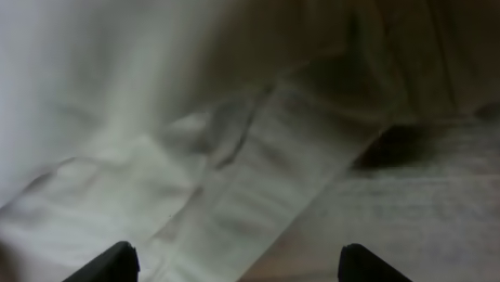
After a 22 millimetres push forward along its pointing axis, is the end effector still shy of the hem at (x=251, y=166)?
Yep.
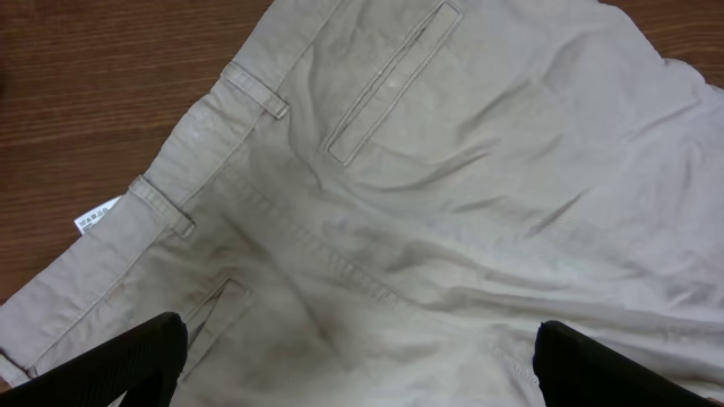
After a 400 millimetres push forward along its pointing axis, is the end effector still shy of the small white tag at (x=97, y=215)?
Nope.
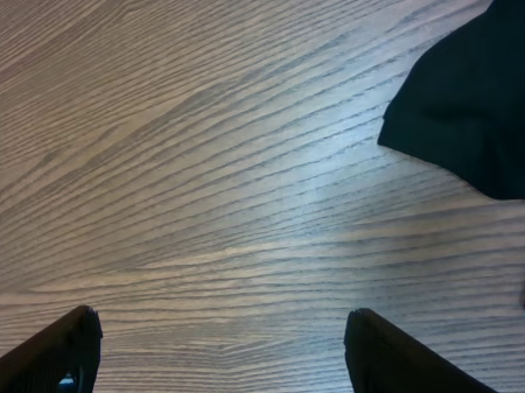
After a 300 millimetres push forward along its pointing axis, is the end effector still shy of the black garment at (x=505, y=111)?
Nope.
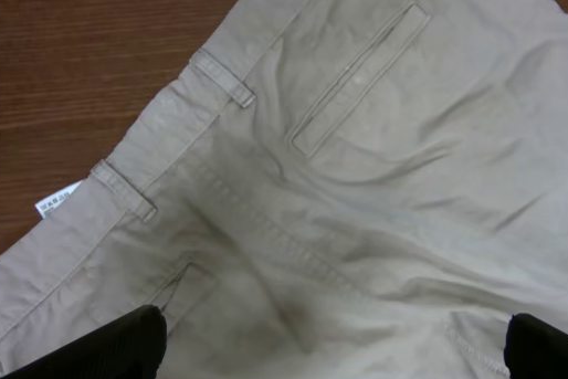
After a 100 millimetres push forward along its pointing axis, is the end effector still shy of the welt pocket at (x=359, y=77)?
Yep.
